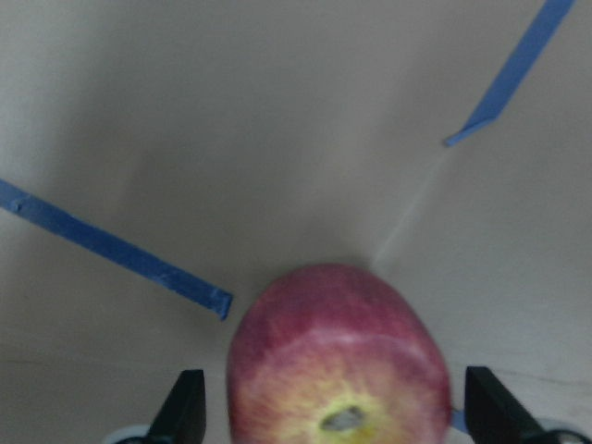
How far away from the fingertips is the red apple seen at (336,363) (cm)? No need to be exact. 5 centimeters
